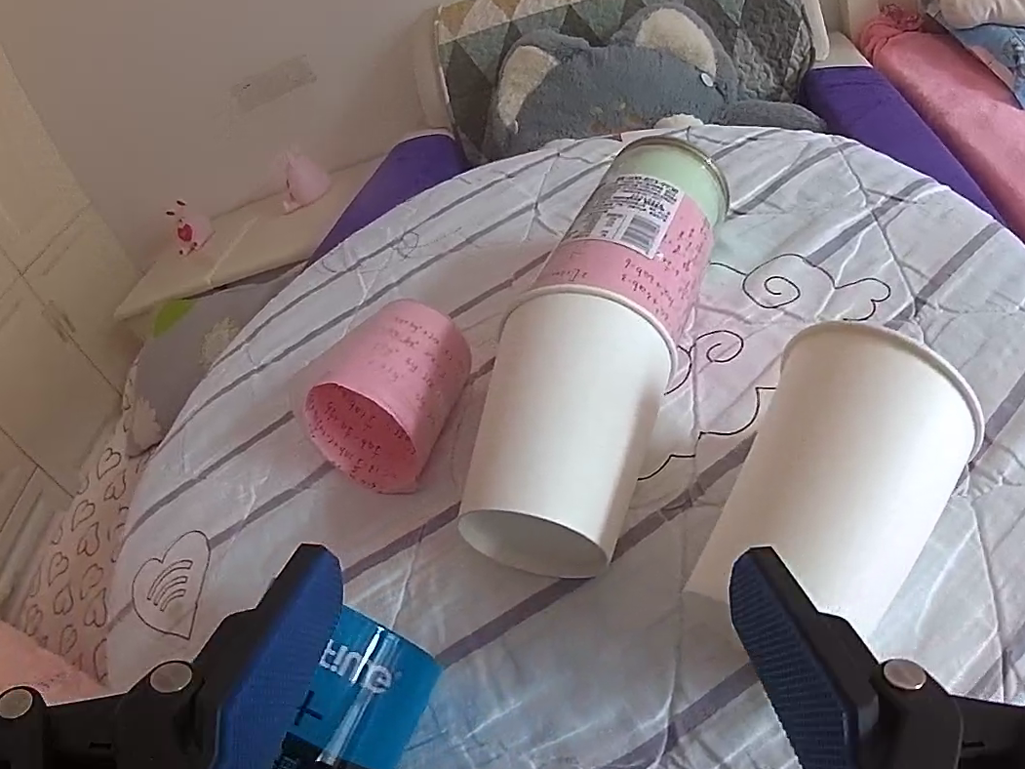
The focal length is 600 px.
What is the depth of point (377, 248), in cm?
44.0
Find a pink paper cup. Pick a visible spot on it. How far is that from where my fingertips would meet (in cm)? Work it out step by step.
Where the fingertips would meet: at (538, 565), depth ~ 12.9 cm
Pink paper cup: at (386, 405), depth ~ 23.2 cm
Forward = object depth - fingertip depth = 23.2 - 12.9 = 10.3 cm
Right of the fingertips ~ -5.8 cm
Down from the fingertips ~ -3.4 cm
Total distance = sqrt(forward**2 + right**2 + down**2) = sqrt(10.3**2 + (-5.8)**2 + (-3.4)**2) = 12.3 cm
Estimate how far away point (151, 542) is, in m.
0.291
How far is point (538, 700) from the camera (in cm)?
17.9
